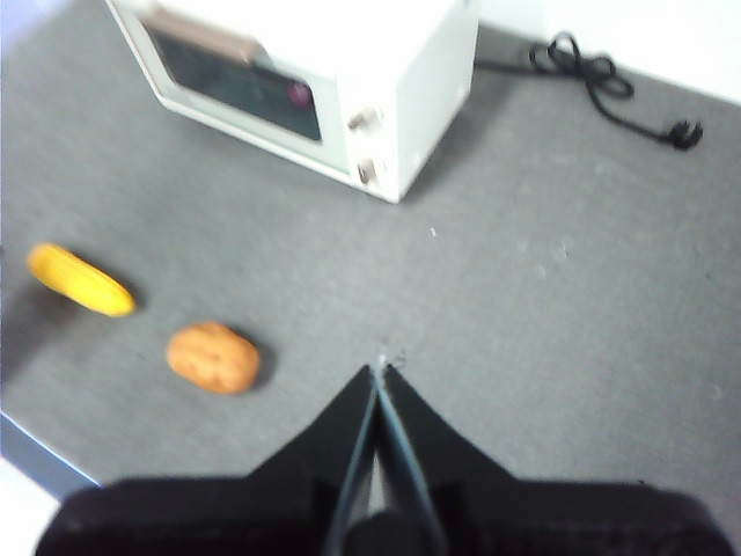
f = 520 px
Operator: Tell me the distance between the yellow vegetable located at (58, 269) and the tan potato located at (206, 353).
Robot: 8.5 inches
Operator: Looking at the picture, what's the actual width of the yellow vegetable?
Robot: 1.6 inches
Operator: The tan potato less wide than 5 inches? Return a boolean.
Robot: True
Operator: The tan potato: how long?
Robot: 3.6 inches
